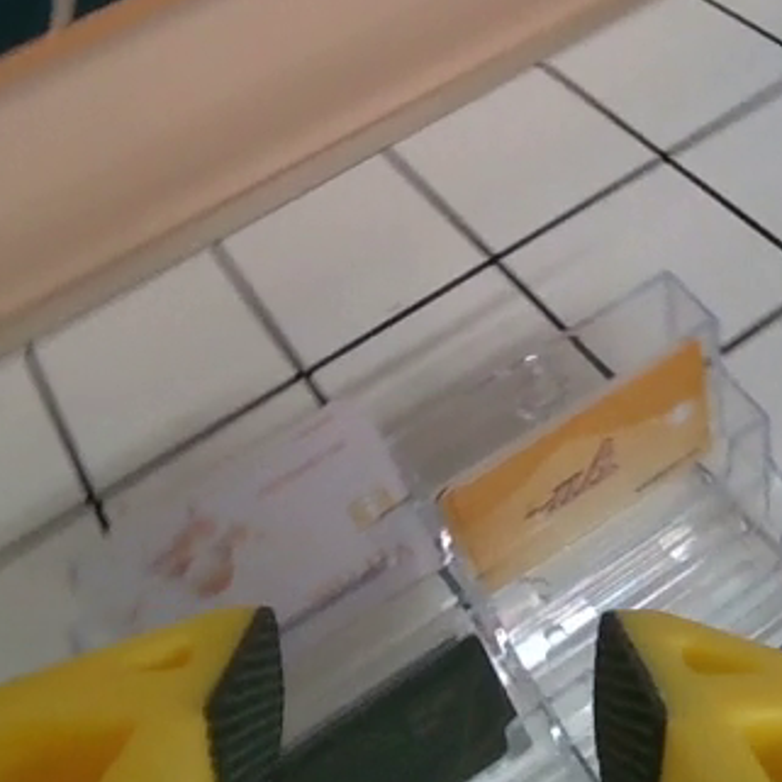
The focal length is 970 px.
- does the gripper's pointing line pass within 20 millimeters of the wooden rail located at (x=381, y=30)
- no
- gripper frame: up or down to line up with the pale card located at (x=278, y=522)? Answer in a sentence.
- In the tool frame, pointing straight at the pale card located at (x=278, y=522) requires the gripper to move down.
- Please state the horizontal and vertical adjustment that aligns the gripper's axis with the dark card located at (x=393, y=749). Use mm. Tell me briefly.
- 10 millimeters left and 150 millimeters down in the tool frame.
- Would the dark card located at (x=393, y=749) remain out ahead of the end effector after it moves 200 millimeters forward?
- no
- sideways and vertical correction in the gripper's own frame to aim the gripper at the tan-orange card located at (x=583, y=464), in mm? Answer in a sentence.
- To center the tan-orange card located at (x=583, y=464) on the tool axis, the gripper moves 44 millimeters right and 93 millimeters down.
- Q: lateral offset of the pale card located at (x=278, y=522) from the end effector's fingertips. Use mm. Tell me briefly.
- Close to 41 millimeters left.
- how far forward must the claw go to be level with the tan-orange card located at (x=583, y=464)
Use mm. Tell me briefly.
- About 160 millimeters, forward only.
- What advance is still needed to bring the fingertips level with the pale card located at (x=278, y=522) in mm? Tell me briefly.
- Looks like 135 millimeters.
